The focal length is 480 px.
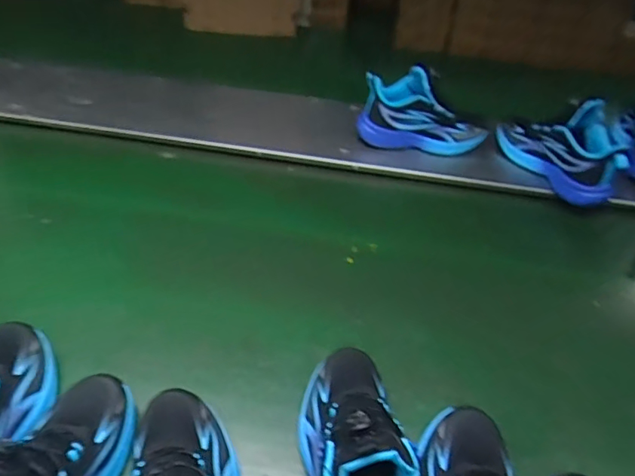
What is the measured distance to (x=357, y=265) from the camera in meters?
0.73

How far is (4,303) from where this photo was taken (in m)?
0.65

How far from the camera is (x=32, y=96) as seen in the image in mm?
987

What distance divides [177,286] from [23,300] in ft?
0.67

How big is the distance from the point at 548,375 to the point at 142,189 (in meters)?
0.67

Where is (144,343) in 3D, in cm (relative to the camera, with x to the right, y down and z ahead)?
(-21.9, 13.3, 61.1)

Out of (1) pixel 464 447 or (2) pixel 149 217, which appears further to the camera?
(2) pixel 149 217

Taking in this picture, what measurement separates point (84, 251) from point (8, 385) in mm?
276

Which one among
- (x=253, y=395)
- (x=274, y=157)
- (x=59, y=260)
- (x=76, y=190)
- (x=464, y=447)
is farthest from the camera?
(x=274, y=157)

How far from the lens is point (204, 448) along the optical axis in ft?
1.52

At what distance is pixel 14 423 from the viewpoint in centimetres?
48.5

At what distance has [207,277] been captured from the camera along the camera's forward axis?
2.342 feet

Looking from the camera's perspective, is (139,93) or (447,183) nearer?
(447,183)

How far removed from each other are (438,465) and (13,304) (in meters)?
0.57

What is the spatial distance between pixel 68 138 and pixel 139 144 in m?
0.13

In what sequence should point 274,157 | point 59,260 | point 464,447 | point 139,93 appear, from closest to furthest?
1. point 464,447
2. point 59,260
3. point 274,157
4. point 139,93

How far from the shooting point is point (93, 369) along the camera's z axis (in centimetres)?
57.1

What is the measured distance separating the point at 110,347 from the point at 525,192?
0.78 meters

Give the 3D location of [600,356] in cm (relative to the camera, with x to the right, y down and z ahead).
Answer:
(67.2, 28.2, 114.9)

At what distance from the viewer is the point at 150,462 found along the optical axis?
16.77 inches

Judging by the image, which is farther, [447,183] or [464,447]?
[447,183]

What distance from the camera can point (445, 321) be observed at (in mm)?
669

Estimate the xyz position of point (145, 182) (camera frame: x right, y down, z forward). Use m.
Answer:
(-0.295, -0.095, 0.832)
